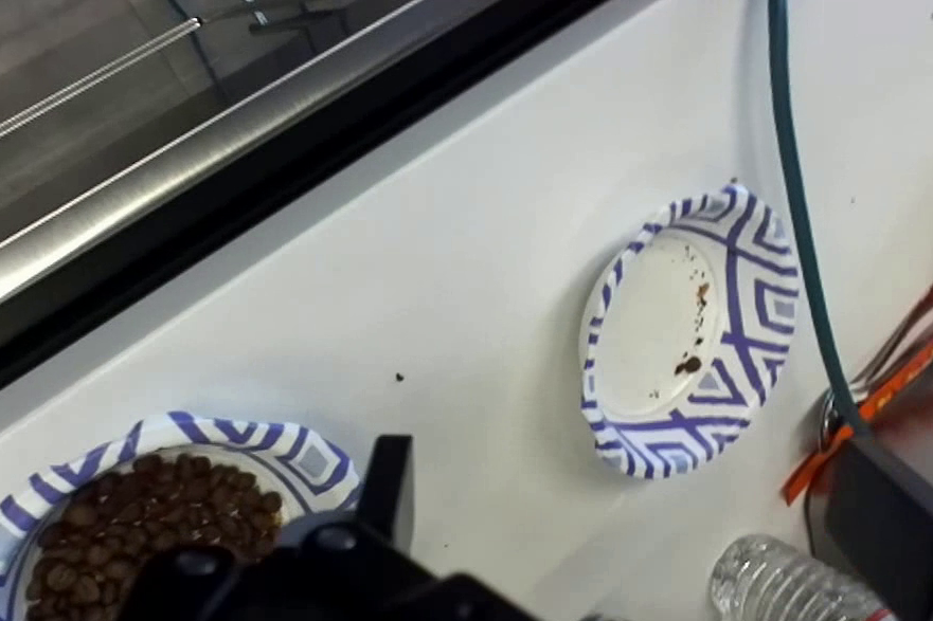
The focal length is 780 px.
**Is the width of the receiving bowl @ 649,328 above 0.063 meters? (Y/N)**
Y

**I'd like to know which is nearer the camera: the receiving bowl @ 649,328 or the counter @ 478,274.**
The nearer one is the counter.

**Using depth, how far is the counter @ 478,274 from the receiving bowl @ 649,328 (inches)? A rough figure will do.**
approx 4 inches

